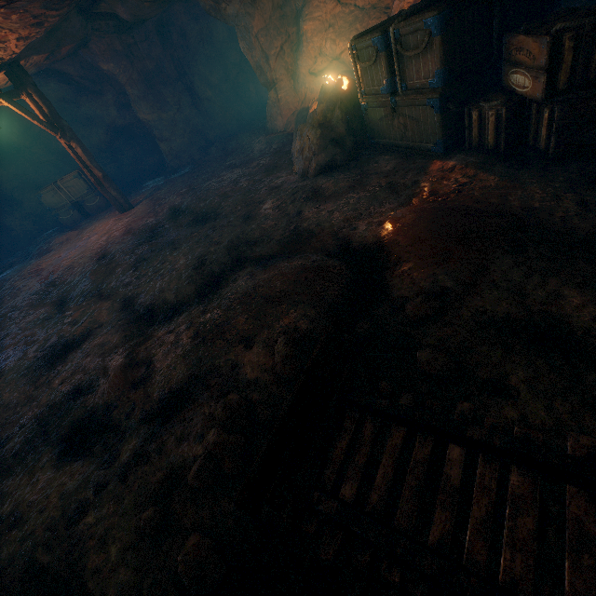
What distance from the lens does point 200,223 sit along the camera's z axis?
23.4ft

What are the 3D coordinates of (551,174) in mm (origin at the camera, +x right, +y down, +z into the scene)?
(2927, -1423, 3438)

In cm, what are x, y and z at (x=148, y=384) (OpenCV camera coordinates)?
(-167, 96, 333)

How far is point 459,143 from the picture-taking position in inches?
187

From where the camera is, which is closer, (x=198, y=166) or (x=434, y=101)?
(x=434, y=101)

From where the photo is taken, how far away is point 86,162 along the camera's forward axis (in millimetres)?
10109

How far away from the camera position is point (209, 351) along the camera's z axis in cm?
326

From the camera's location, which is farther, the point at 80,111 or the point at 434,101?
the point at 80,111

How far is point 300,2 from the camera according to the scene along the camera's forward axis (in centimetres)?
820

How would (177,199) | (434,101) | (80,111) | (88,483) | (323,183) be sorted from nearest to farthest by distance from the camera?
(88,483) → (434,101) → (323,183) → (177,199) → (80,111)

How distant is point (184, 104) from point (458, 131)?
42.3ft

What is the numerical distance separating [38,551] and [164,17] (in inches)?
649

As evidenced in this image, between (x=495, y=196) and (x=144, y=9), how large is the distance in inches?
483

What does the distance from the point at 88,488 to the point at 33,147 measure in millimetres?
18264

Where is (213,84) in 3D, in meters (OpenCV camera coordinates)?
(-4.24, -10.76, 15.00)

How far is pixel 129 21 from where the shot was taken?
32.9 ft

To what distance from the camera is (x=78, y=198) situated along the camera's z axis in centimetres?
1284

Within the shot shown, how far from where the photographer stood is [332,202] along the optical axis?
5.05 m

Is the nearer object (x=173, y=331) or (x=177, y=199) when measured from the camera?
(x=173, y=331)

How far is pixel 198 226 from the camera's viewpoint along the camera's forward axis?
6969 millimetres

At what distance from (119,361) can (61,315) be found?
351 centimetres

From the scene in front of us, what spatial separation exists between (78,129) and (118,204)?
711cm

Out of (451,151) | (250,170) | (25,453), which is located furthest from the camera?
(250,170)
